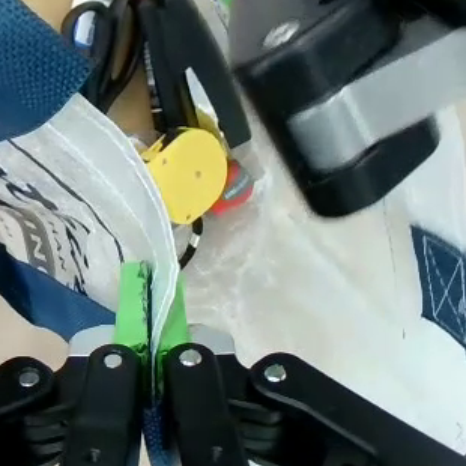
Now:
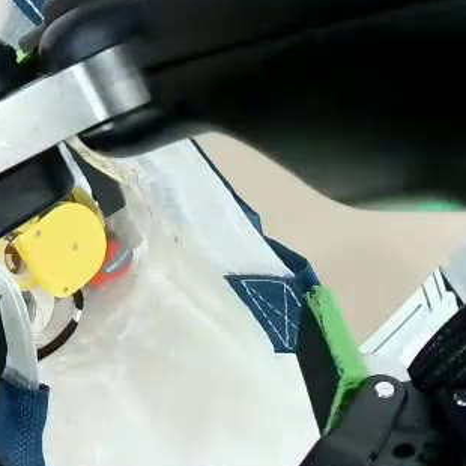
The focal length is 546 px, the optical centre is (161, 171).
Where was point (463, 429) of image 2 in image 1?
on the gripper
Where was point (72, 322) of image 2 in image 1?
[190, 247]
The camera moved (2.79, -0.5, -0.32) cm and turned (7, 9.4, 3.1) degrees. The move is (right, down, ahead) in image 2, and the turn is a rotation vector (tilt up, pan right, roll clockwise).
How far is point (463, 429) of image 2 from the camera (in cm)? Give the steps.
In image 1: it moves with the camera, so can't triangulate
Depth ≈ 8.4 cm
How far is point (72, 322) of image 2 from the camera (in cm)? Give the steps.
In image 1: (190, 247)
Lens distortion: too large to triangulate
Depth ≈ 41.3 cm
